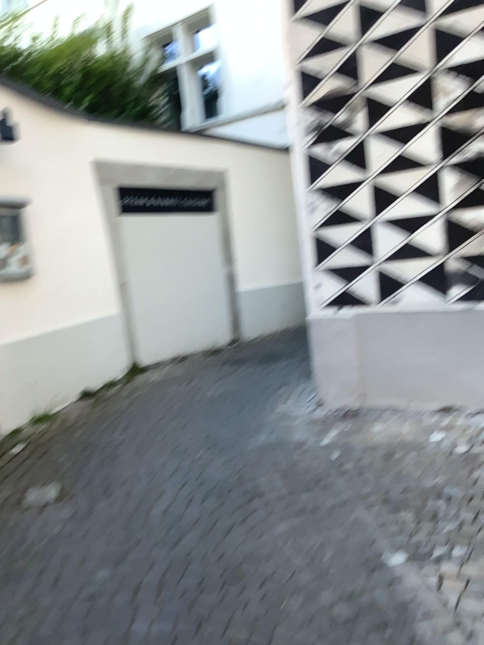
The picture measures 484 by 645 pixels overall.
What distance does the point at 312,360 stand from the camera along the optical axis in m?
3.86

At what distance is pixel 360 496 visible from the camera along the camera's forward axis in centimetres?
252

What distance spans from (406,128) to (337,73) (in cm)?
58

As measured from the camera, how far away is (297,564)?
2.05 metres

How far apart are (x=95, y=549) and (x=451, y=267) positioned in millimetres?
2439

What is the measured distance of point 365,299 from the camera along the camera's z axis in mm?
3557

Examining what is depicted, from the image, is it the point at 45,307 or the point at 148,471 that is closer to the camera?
the point at 148,471

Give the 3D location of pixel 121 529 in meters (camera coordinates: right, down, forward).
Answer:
(-0.53, 0.94, 2.37)

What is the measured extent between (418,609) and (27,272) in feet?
11.1

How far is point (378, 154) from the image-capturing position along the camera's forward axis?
3334 millimetres

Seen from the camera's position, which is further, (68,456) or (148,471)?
(68,456)

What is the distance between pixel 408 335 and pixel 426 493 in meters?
1.23

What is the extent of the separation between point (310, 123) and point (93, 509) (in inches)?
104

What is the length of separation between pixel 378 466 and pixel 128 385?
2539 millimetres

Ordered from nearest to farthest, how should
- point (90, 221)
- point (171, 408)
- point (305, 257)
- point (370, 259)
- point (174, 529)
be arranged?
1. point (174, 529)
2. point (370, 259)
3. point (305, 257)
4. point (171, 408)
5. point (90, 221)

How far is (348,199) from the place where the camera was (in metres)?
3.49

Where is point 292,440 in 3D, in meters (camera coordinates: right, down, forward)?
(0.31, 0.74, 3.20)

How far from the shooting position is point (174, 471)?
2898mm

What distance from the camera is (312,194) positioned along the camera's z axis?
3623 millimetres

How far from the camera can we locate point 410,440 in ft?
9.70

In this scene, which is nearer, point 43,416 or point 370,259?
point 370,259

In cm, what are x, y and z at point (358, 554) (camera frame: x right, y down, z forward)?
(45, 93, 210)

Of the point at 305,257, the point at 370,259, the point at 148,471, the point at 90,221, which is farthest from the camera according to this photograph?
the point at 90,221
